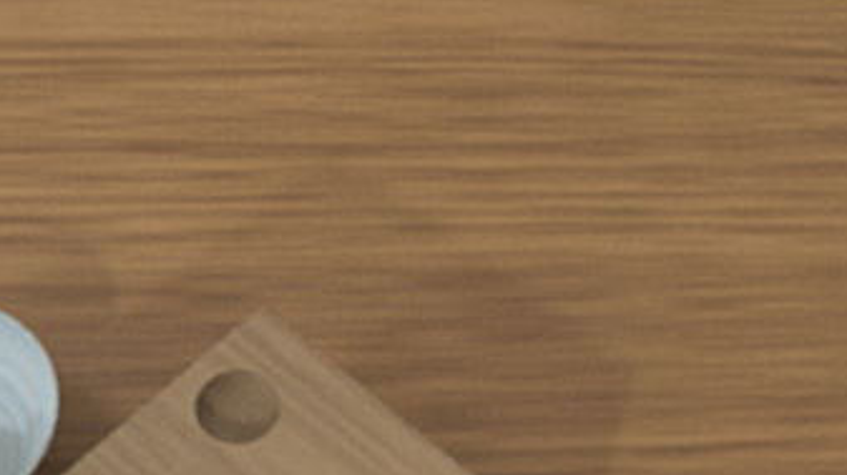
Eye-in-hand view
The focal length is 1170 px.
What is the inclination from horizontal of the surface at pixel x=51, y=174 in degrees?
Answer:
0
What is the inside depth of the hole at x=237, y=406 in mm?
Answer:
6
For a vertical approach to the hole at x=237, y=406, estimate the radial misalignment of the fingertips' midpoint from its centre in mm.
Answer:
115
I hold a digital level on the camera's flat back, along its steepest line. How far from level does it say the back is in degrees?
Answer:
38
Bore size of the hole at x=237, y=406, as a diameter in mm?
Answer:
23
